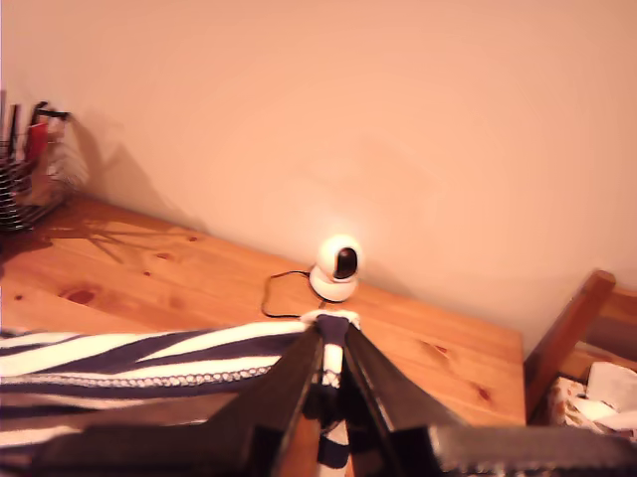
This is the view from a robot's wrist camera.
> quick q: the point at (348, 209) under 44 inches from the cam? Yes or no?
yes
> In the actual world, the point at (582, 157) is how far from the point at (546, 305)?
My estimate is 11.1 inches.
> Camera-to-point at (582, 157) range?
About 23.6 inches from the camera.
